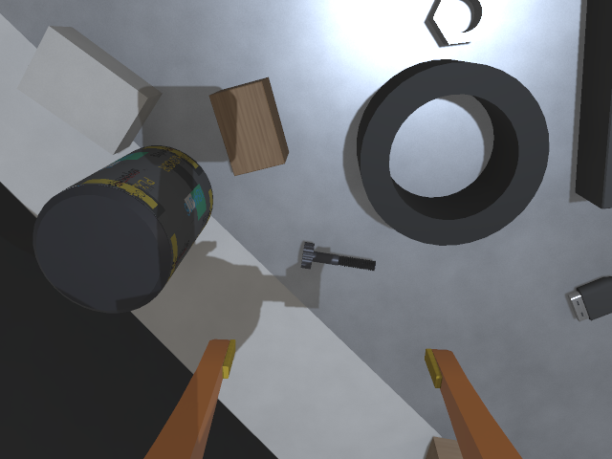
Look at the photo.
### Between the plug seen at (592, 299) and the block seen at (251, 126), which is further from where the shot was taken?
the plug

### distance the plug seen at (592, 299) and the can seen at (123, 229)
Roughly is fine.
about 13 inches

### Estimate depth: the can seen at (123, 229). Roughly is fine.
about 10 inches

